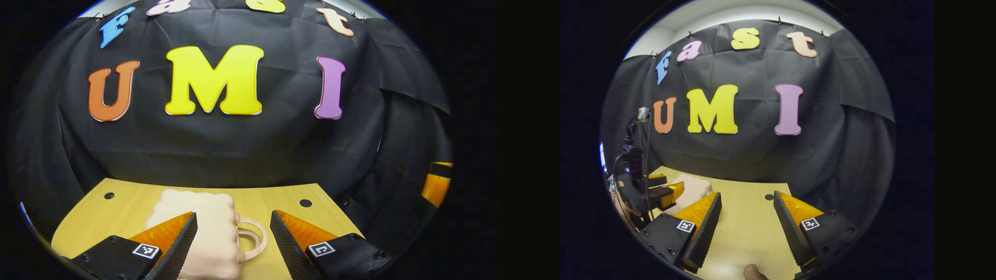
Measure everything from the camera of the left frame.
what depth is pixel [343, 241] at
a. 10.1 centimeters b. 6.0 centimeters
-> b
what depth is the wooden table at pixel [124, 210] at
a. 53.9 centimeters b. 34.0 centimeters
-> b
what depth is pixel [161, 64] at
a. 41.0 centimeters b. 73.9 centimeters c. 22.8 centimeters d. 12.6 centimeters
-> a
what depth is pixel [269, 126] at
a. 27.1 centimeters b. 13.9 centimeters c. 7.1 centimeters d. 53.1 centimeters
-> d
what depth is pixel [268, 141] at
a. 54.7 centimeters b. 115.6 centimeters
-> a
